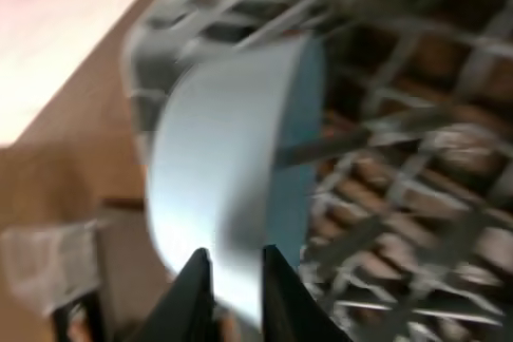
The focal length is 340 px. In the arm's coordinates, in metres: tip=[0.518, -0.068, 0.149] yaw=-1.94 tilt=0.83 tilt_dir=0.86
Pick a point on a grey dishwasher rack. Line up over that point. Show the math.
Grey dishwasher rack: pixel (422, 173)
Going straight down, the gripper lands at: (411, 183)
Error right in the image ≈ 0.005 m
Error up in the image ≈ 0.006 m
Image right, in the arm's axes = (cos(yaw), sin(yaw)) = (cos(-1.94), sin(-1.94)) = (-0.361, -0.933)
Image up, in the arm's axes = (-sin(yaw), cos(yaw)) = (0.933, -0.361)
Move = error right · image right + error up · image up = 0.005 · (-0.361, -0.933) + 0.006 · (0.933, -0.361) = (0.004, -0.007) m
Target = tip + move = (0.518, -0.068) + (0.004, -0.007) = (0.522, -0.075) m
Distance to move = √(0.004² + (-0.007)²) = 0.008 m
Already lined up (within 0.02 m)? 0.008 < 0.02, so yes
